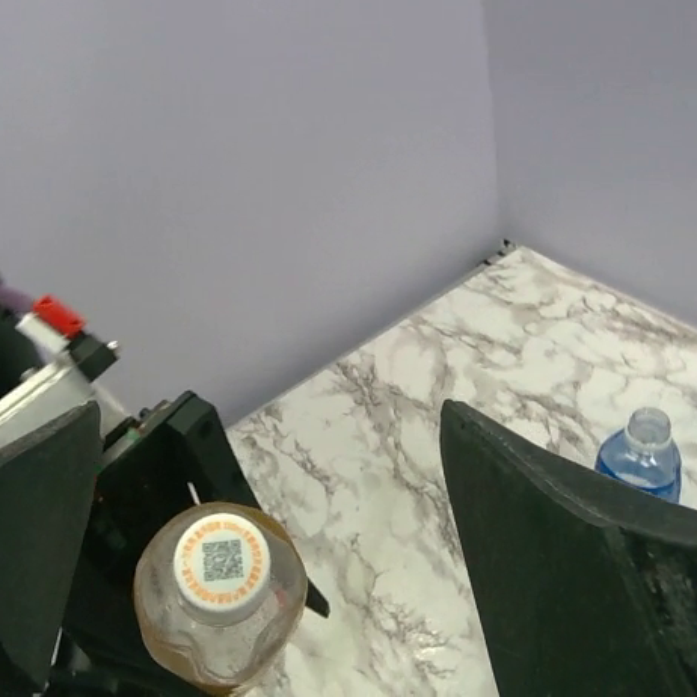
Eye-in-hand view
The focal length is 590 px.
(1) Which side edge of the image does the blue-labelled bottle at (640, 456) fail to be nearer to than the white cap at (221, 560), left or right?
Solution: left
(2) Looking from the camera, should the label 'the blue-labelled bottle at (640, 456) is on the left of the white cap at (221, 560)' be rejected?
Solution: yes
